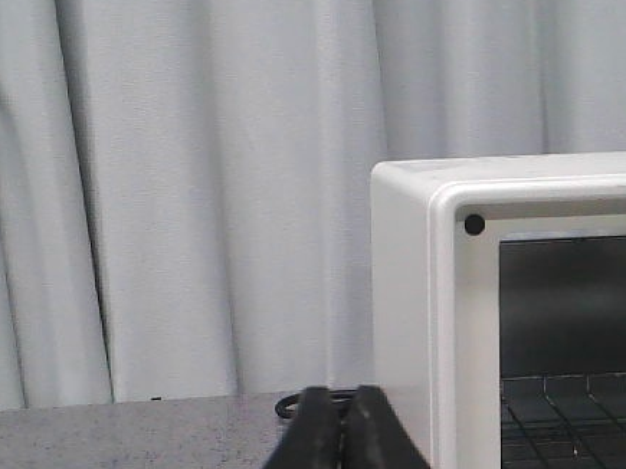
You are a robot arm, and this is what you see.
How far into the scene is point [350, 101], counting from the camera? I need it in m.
0.608 m
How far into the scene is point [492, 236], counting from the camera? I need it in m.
0.263 m
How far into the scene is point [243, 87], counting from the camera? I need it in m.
0.629 m
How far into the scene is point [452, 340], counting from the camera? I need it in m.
0.267 m
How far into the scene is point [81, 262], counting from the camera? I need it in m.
0.627 m
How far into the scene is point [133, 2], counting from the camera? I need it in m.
0.597 m
